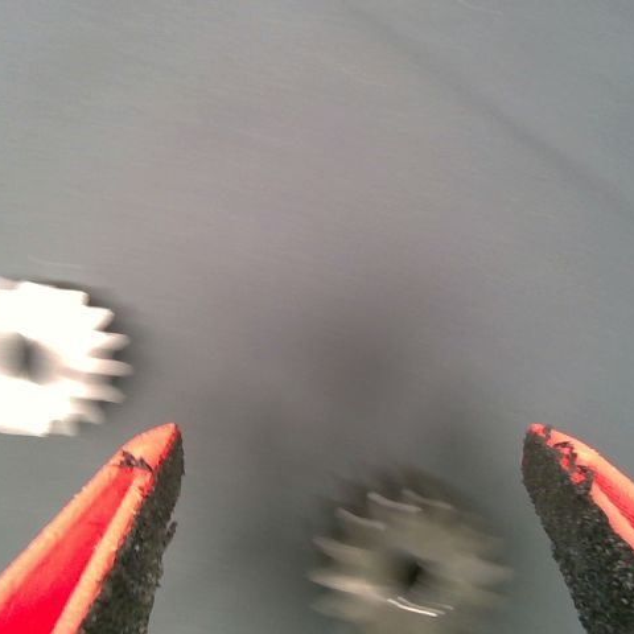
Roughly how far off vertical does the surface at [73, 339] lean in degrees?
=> 83
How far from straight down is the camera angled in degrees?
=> 12
